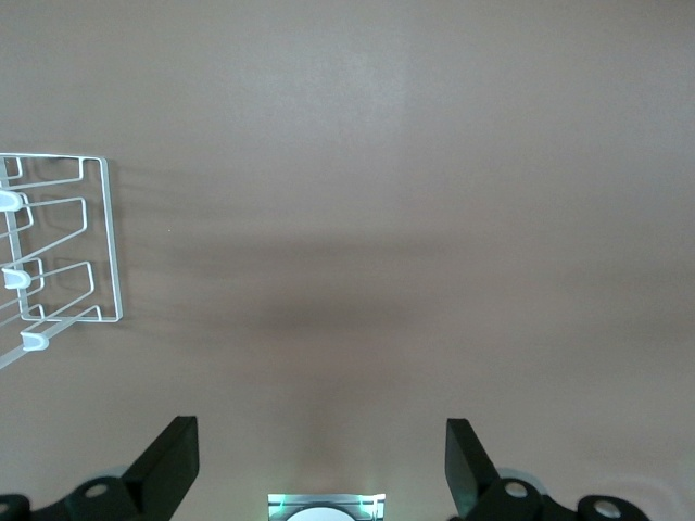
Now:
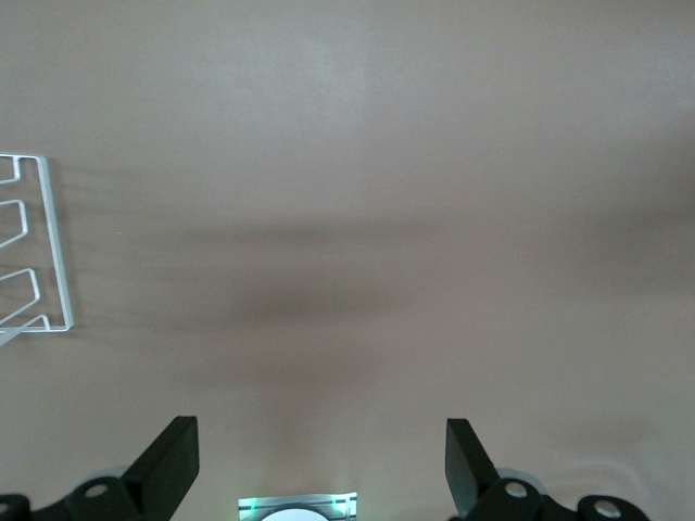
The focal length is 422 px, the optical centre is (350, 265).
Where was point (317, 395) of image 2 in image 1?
[349, 394]
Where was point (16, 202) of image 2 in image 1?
[79, 199]
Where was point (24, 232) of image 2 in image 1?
[84, 228]
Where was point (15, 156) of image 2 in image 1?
[81, 158]
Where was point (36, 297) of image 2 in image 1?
[91, 289]
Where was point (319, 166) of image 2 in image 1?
[358, 170]
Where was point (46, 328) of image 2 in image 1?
[98, 318]
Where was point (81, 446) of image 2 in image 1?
[124, 433]
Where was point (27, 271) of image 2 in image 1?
[85, 264]
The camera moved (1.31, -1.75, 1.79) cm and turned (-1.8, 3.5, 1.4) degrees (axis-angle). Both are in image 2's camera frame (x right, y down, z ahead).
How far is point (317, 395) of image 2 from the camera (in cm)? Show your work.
Same point in image 1: (349, 394)
Lens distortion: small
With the camera's turn undone = (349, 394) rotated by (1.8, -3.5, -1.4) degrees = (326, 380)
Parallax in y = 380 − 395 = -15 px
Pixels from centre = 380 − 265 = 115 px
Depth = (focal length × move down − pixels from centre × move ahead) / parallax = (422 × (-1.75) − 115 × 1.79) / (-15) = (-738.5 − 205.85) / (-15) = -944.35 / (-15) = 63.0 cm
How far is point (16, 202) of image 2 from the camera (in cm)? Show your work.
Same point in image 1: (79, 199)
Lens distortion: small
With the camera's turn undone = (79, 199) rotated by (1.8, -3.5, -1.4) degrees = (38, 189)
Parallax in x = 38 − 16 = 22 px
Pixels from centre = 38 − 350 = -312 px
Depth = (focal length × move right − pixels from centre × move ahead) / parallax = (422 × 1.31 − (-312) × 1.79) / 22 = (552.82 − (-558.48)) / 22 = 1111.3 / 22 = 50.5 cm
